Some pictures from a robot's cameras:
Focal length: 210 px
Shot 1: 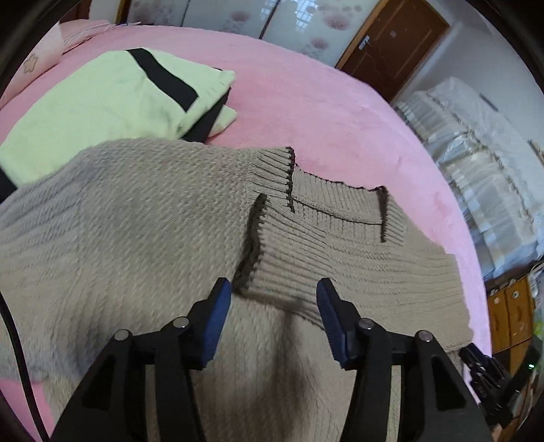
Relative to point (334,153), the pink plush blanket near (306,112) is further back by 57 millimeters.
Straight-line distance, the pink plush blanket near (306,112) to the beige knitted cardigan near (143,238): 376 millimeters.
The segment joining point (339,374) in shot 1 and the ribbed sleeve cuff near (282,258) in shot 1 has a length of 107 millimeters.
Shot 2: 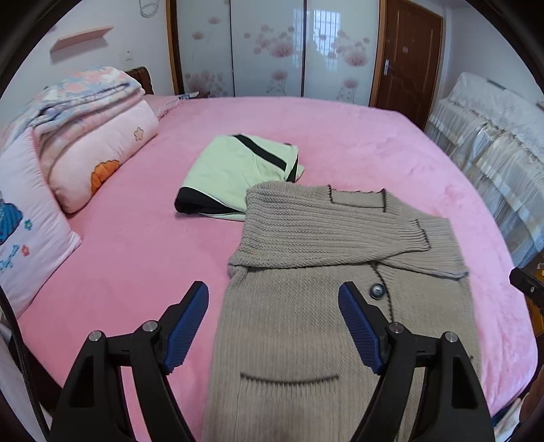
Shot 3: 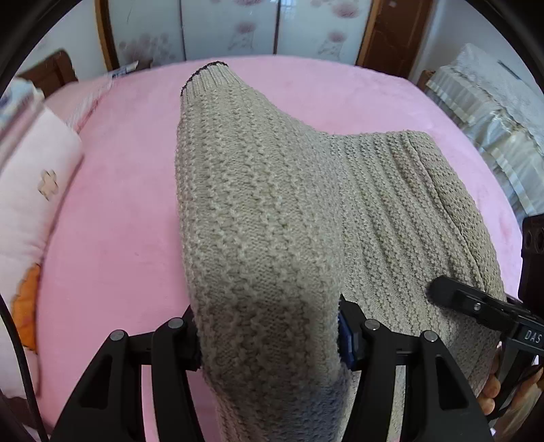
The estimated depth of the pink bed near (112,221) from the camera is 326 millimeters.
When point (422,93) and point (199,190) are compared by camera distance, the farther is point (422,93).
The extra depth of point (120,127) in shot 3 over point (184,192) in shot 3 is 391 millimeters.
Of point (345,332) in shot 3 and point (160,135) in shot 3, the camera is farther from point (160,135) in shot 3.
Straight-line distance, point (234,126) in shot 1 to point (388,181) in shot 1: 290 millimeters.
